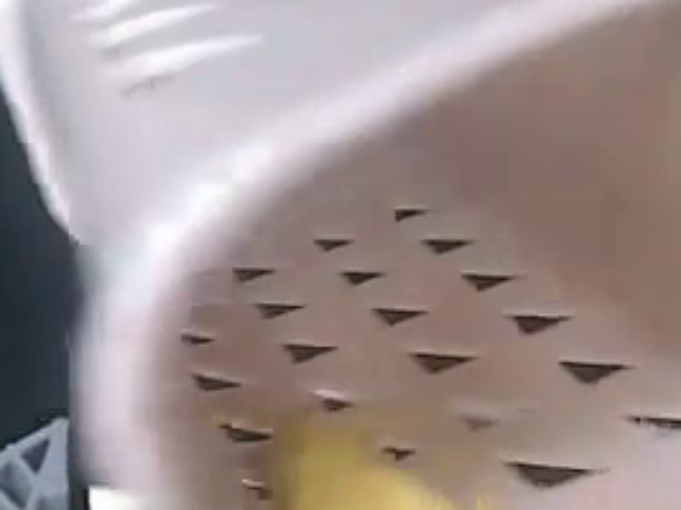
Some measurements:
<question>Report the depth value at pixel (1,365). Answer in inches.</question>
<answer>8.8 inches</answer>
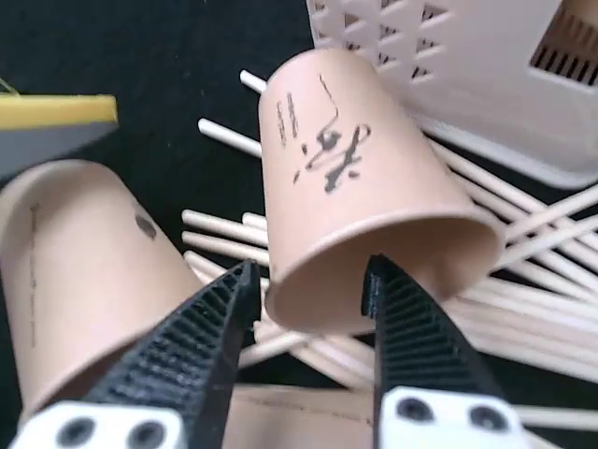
<question>Report the depth value at pixel (350,381). Answer in inches.</question>
<answer>6.7 inches</answer>
